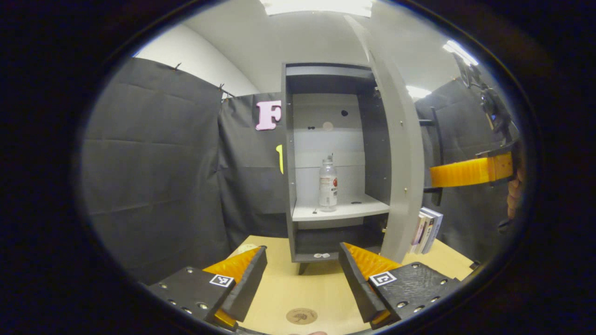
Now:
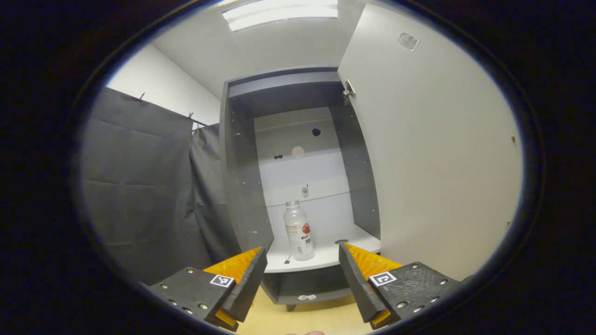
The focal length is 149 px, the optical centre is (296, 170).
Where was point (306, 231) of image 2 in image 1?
[335, 184]
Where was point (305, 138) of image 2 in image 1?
[335, 117]
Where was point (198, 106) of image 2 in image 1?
[227, 79]
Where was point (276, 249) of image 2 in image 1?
[301, 204]
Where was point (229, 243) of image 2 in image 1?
[246, 206]
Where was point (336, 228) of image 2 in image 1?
[351, 193]
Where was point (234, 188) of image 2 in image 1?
[287, 142]
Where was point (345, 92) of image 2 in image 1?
[376, 88]
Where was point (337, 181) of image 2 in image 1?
[356, 154]
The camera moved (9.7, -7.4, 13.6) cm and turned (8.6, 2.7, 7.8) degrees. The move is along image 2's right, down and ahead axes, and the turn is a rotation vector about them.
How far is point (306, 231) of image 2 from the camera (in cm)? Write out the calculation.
Same point in image 1: (335, 184)
Lens distortion: too large to triangulate
Estimated depth: about 38.0 cm
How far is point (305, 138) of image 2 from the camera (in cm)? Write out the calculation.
Same point in image 1: (335, 117)
Lens distortion: too large to triangulate
Estimated depth: about 65.8 cm
